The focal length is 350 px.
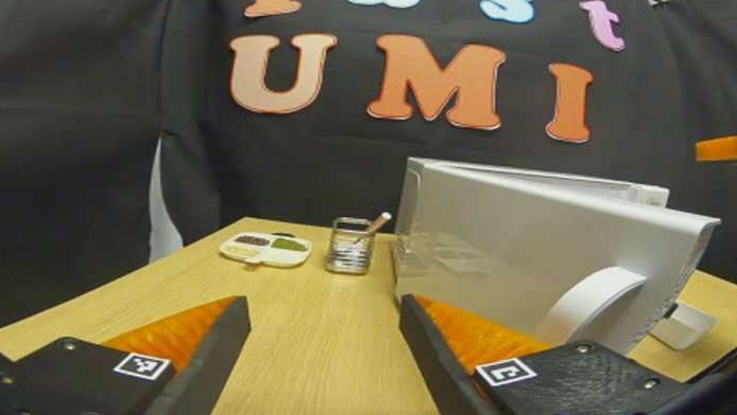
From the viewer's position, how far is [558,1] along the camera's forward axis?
84.7cm

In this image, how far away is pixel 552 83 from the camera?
89.1cm

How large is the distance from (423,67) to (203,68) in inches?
28.93

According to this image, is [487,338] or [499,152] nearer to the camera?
[487,338]

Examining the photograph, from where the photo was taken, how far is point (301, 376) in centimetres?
30.8

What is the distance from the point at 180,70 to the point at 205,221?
0.609 m

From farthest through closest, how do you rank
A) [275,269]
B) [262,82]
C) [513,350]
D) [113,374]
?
[262,82] > [275,269] > [513,350] > [113,374]

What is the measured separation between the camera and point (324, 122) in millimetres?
929

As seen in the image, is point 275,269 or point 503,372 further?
point 275,269

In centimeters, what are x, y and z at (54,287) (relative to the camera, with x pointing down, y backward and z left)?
(28.6, -59.0, 81.8)

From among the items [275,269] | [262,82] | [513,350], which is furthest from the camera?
[262,82]

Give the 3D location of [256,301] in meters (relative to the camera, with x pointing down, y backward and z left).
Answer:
(0.157, -0.452, 0.156)

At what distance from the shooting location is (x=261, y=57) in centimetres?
90.5

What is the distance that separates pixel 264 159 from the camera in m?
0.961

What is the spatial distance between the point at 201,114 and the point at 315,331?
0.932m

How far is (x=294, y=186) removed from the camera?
3.209 ft

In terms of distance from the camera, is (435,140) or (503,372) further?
(435,140)

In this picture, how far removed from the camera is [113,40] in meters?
0.659

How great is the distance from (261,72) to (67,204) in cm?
72.5

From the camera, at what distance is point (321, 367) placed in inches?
12.95

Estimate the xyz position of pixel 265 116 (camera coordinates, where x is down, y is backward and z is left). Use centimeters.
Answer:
(-30.2, -93.2, 30.1)

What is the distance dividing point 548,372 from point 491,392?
0.065ft

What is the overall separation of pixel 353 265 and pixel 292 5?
0.917 meters
